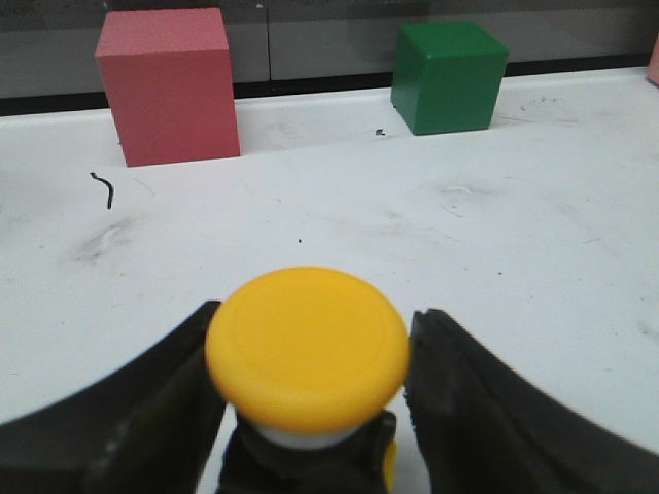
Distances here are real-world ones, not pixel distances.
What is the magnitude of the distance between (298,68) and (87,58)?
12.9cm

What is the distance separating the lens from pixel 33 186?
251 mm

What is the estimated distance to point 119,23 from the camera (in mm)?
258

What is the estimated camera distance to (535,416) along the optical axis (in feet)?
0.244

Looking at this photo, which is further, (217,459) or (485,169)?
(485,169)

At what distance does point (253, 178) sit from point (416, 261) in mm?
98

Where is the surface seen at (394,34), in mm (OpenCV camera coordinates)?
(42, -125, 334)

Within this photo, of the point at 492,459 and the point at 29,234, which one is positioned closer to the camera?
the point at 492,459

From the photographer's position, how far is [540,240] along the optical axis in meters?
0.233

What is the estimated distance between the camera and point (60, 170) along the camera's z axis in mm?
263

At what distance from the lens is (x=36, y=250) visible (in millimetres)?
217

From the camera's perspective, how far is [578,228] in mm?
239

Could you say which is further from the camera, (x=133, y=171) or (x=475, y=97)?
(x=475, y=97)

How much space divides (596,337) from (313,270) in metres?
0.137

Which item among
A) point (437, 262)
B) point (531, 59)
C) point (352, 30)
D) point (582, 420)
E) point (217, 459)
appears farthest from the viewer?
point (531, 59)

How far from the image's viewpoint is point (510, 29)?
1.152 ft

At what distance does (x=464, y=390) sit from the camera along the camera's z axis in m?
0.087

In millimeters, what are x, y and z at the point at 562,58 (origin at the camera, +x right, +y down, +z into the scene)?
(174, -124, 381)

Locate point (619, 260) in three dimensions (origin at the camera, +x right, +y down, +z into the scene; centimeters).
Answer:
(12.7, 1.6, 22.3)

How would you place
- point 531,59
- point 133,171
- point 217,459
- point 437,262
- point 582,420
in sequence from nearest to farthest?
point 582,420
point 217,459
point 437,262
point 133,171
point 531,59

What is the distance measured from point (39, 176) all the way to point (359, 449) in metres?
0.230

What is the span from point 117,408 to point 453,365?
5.6 centimetres
